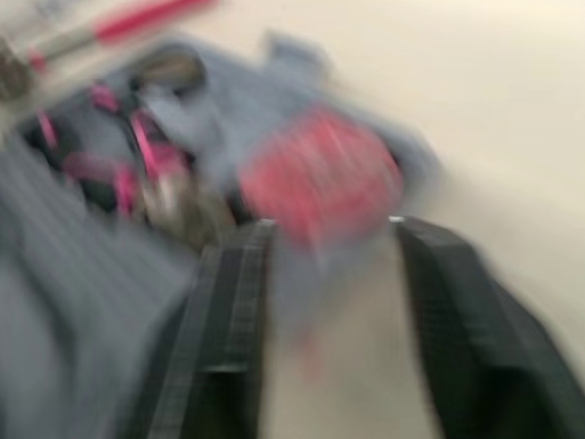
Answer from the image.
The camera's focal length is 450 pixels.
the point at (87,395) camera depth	14.6 cm.
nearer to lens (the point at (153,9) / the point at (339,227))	The point at (339,227).
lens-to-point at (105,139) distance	23.2 cm.
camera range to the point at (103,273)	17.0 cm.
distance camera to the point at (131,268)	17.1 cm.
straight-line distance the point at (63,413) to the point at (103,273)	4.9 cm.
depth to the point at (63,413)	14.4 cm.
